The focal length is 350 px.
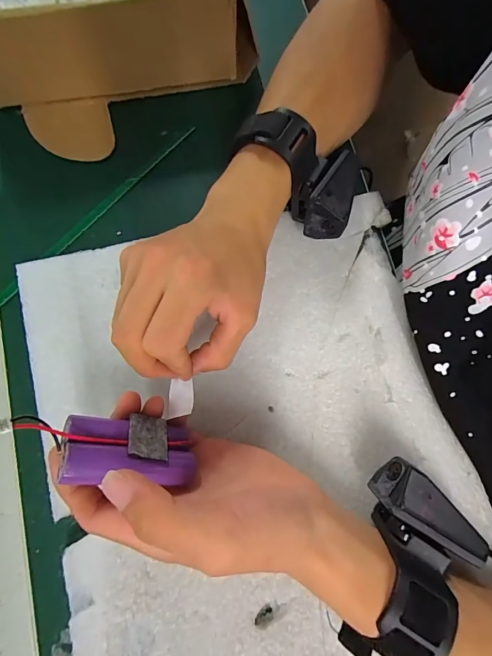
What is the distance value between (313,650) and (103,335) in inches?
9.58

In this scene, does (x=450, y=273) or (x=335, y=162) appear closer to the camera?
(x=450, y=273)

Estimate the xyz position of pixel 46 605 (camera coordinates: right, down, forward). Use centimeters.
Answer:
(-12.6, 17.6, 22.5)

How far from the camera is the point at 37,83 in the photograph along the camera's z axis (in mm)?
277

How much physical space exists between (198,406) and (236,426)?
1.18 inches

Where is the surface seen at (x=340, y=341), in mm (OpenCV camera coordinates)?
(70, 10, 253)

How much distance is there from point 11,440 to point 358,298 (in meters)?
0.267

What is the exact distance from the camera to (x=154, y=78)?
0.951 ft

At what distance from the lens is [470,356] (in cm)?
21.8

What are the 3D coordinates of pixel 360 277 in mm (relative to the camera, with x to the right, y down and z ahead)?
(88, -39, 263)

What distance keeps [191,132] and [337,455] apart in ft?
0.921

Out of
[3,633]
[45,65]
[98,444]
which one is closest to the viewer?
[98,444]

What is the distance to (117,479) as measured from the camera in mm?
145

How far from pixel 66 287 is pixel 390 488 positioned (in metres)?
0.253

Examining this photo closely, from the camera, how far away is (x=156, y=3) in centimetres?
23.5

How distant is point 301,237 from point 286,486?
17.9cm

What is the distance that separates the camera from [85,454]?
0.170 meters

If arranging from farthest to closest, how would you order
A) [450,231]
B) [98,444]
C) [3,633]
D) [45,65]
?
1. [45,65]
2. [3,633]
3. [450,231]
4. [98,444]

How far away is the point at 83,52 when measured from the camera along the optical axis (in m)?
0.258

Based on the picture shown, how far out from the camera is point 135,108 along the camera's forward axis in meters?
0.300

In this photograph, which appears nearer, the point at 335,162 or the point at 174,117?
the point at 335,162

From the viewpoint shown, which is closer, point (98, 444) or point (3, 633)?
point (98, 444)

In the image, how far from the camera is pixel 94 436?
6.97 inches
